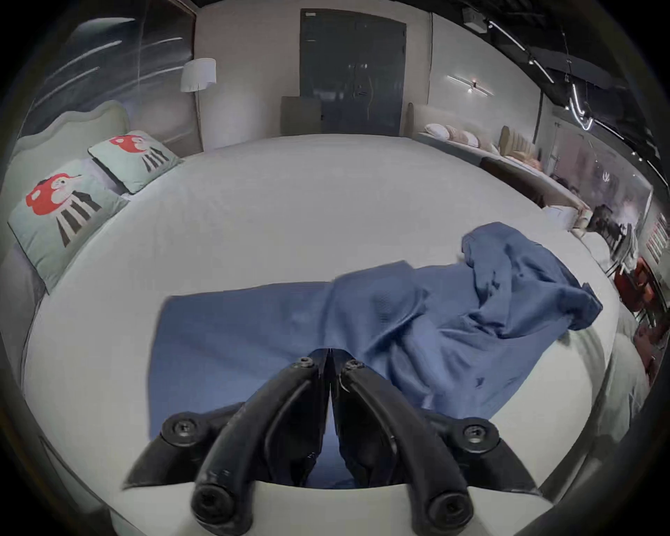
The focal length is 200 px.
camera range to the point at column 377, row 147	706mm
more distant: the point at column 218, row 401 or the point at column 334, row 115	The point at column 334, row 115
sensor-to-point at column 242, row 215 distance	268mm
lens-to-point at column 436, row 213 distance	285mm
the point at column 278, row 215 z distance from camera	266mm
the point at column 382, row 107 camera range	2154mm
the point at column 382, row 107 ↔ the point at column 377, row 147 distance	2332mm
